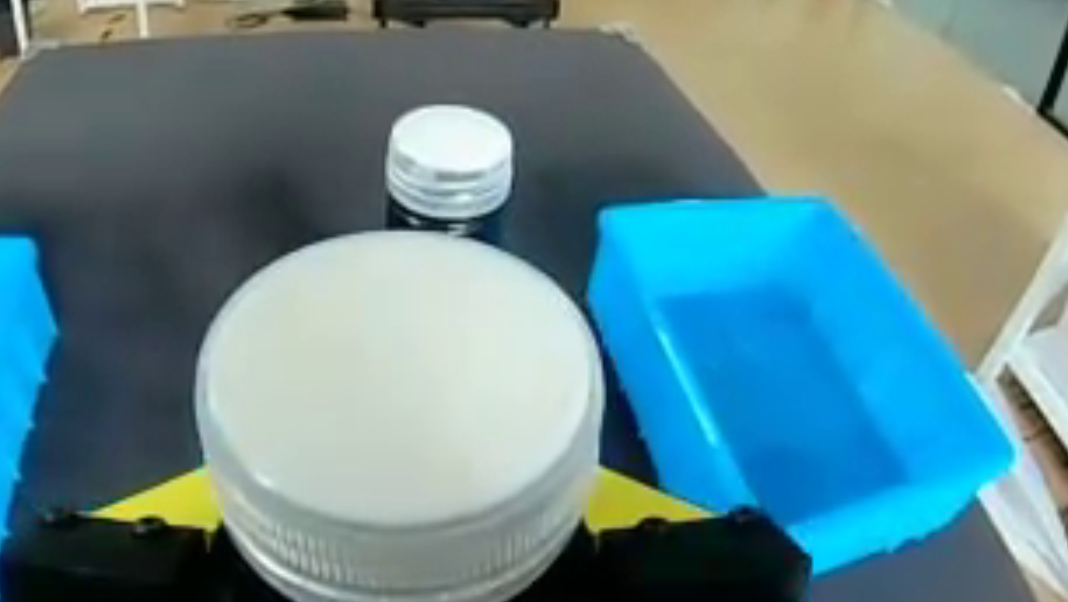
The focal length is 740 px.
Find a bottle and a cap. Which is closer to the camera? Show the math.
Bottle: at (449, 173), depth ≈ 22.2 cm
Cap: at (393, 383), depth ≈ 6.5 cm
Compare the depths: 6.5 < 22.2
Answer: cap
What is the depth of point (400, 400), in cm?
6.4
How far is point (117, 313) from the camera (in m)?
0.422
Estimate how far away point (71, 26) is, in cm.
262.5
